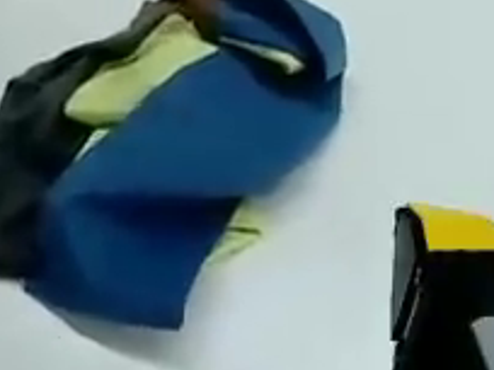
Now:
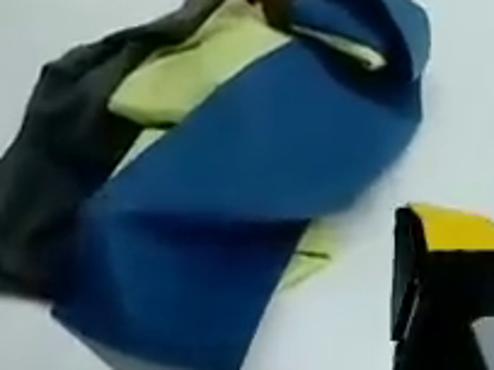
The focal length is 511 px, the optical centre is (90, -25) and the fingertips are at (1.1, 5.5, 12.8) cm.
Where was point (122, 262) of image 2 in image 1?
[81, 240]
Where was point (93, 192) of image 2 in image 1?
[52, 183]
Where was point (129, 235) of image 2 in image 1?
[87, 218]
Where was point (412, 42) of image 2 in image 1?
[327, 48]
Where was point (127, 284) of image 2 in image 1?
[85, 258]
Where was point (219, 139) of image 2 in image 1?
[157, 134]
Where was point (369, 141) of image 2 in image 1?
[290, 133]
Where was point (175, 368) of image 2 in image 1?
[126, 324]
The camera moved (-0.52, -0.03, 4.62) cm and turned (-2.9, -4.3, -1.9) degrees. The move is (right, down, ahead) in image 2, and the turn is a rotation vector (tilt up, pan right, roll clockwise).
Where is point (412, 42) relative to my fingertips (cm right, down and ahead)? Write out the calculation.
In image 1: (327, 48)
Lens distortion: too large to triangulate
Estimated depth ~ 21.8 cm
Right of the camera ~ 16.2 cm
Down from the camera ~ 3.4 cm
Offset = (right, down, depth) - fingertips = (16.2, 3.4, 21.8) - (1.1, 5.5, 12.8) = (15.1, -2.1, 9.0) cm
Between the fingers? no
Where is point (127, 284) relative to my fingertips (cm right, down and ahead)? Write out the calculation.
In image 1: (85, 258)
Lens distortion: too large to triangulate
Estimated depth ~ 16.6 cm
Right of the camera ~ 1.4 cm
Down from the camera ~ 11.6 cm
Offset = (right, down, depth) - fingertips = (1.4, 11.6, 16.6) - (1.1, 5.5, 12.8) = (0.3, 6.1, 3.8) cm
Between the fingers? no
